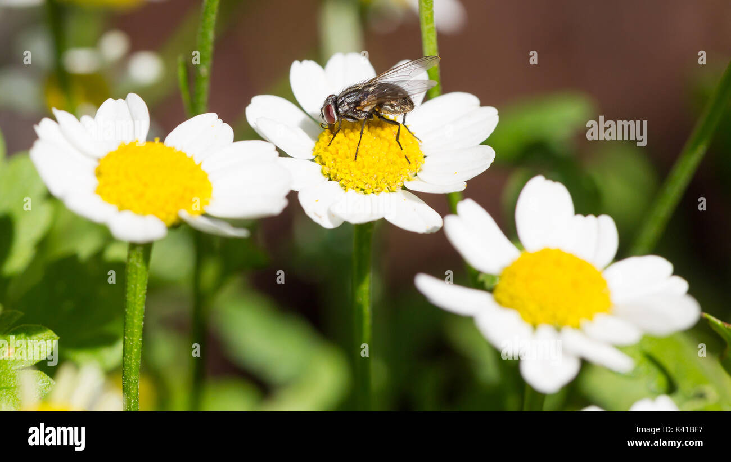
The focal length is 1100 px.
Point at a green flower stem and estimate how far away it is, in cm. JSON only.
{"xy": [362, 312], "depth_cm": 8.2}
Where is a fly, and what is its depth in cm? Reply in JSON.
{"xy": [379, 99], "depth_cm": 8.6}
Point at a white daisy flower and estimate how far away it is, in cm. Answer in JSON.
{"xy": [558, 288], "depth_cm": 7.3}
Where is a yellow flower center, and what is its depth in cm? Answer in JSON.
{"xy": [553, 288], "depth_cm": 7.2}
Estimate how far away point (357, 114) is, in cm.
8.4
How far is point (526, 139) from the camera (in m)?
0.111
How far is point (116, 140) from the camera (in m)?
0.076
